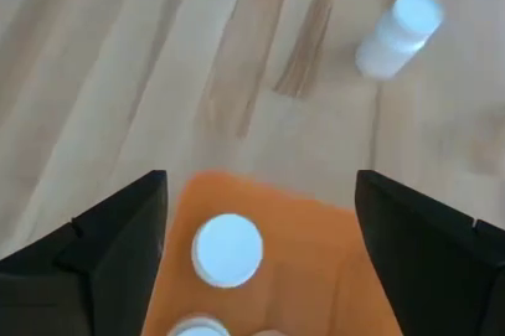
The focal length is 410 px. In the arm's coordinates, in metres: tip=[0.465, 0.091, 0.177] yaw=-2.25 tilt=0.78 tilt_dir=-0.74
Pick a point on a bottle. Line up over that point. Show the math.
Bottle: pixel (411, 21)
Spot straight below the gripper: (239, 247)
Error right in the picture ≈ 0.126 m
Error up in the picture ≈ 0.158 m
Picture right, in the arm's axes = (cos(yaw), sin(yaw)) = (cos(-2.25), sin(-2.25)) = (-0.628, -0.778)
Picture up, in the arm's axes = (-sin(yaw), cos(yaw)) = (0.778, -0.628)
Move = error right × picture right + error up × picture up = 0.126 × (-0.628, -0.778) + 0.158 × (0.778, -0.628) = (0.044, -0.197) m
Goal = tip + move = (0.465, 0.091) + (0.044, -0.197) = (0.509, -0.106) m
Distance to move = √(0.044² + (-0.197)²) = 0.202 m
Lined up before moving (within 0.02 m)? 0.202 ≥ 0.02, so no
